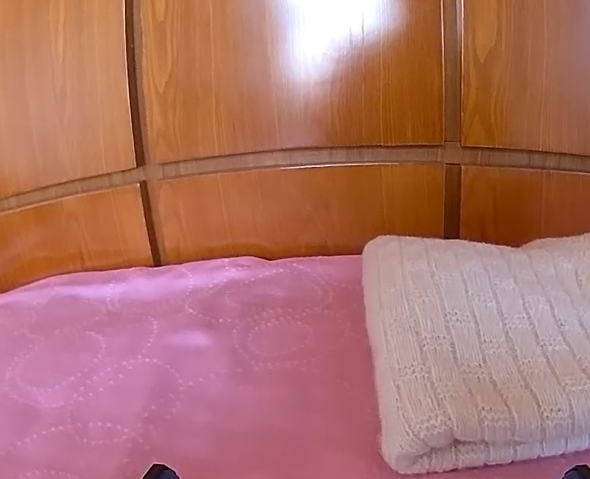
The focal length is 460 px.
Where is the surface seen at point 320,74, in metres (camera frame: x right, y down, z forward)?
(0.025, -0.210, 0.561)

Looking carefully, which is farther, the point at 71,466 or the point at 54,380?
the point at 54,380

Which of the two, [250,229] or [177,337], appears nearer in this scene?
[177,337]

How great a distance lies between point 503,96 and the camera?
515mm

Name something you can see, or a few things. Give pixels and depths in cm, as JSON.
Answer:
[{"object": "pink bedspread", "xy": [145, 382], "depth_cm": 34.6}, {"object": "wardrobe", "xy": [296, 28], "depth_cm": 55.3}]

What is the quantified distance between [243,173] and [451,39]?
314 mm

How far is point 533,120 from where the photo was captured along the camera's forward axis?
511 mm

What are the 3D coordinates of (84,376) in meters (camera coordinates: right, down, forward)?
(-0.186, 0.107, 0.362)

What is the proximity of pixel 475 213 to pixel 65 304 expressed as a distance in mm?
497

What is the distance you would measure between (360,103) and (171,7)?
29.6 centimetres

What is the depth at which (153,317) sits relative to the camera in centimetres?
43.0

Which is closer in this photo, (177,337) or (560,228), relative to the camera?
(177,337)

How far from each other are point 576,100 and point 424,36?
0.20 meters

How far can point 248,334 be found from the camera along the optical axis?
39.4cm

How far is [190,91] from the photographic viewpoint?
1.975 feet

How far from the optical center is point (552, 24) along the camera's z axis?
0.48 m

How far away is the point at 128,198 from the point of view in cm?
65.5

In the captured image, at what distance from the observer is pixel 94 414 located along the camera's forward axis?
31.7 cm
